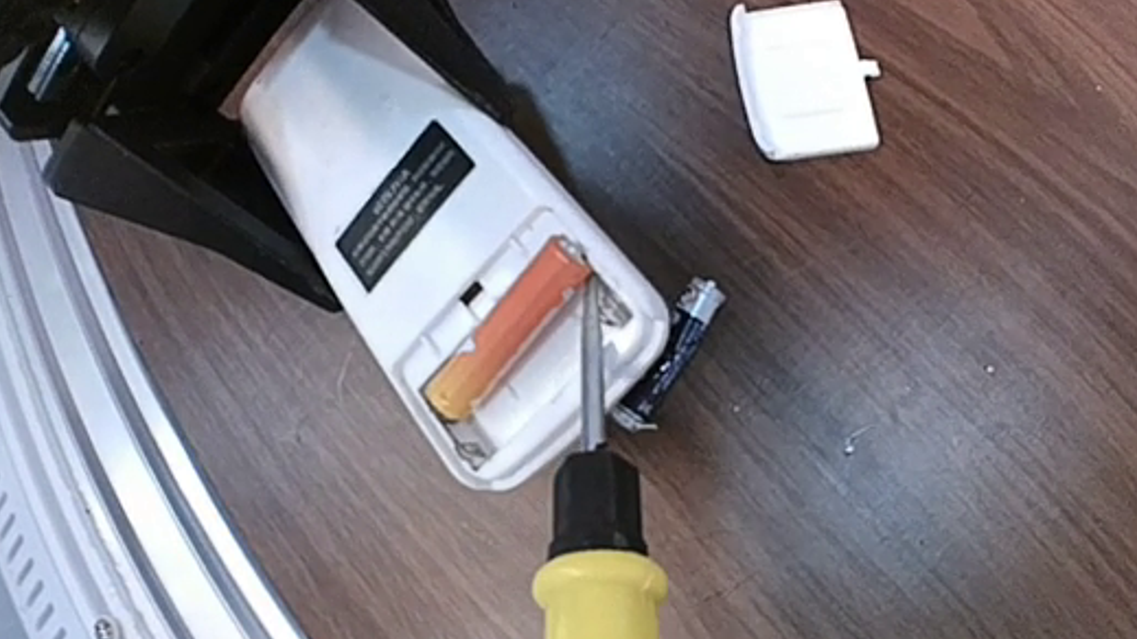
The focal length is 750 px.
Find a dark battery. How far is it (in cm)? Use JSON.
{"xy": [699, 303], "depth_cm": 18.6}
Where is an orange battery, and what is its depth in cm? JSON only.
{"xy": [559, 272], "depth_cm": 13.7}
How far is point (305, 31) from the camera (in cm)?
17.0
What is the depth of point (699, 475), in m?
0.185
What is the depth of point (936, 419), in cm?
17.3
